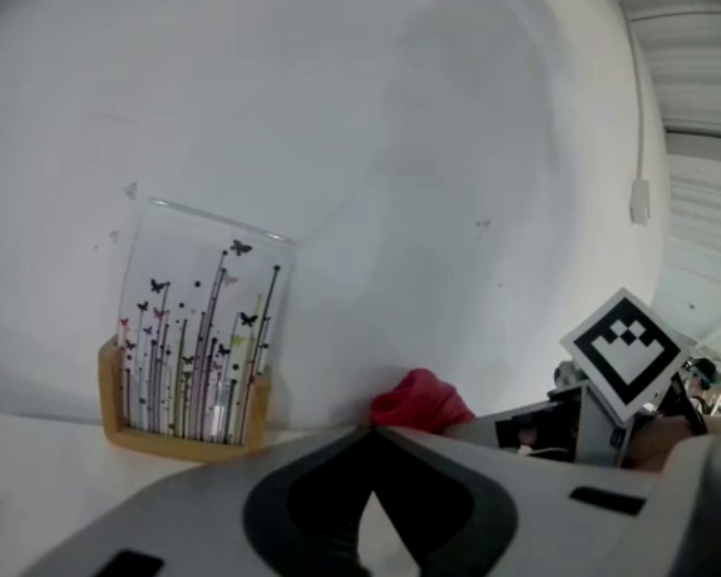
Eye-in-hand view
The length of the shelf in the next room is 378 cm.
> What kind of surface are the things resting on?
They are on a plain white surface next to a white wall.
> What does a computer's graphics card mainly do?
It processes and produces the images shown on the screen.
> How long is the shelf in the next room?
378 cm
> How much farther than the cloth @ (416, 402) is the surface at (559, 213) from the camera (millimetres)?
roughly 55 mm
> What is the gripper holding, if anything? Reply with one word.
Nothing
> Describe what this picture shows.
A gripper points toward a white surface with a crumpled red cloth and a clear panel decorated with butterflies and stems in a wooden holder, while a black-and-white marker tag is visible on the right.
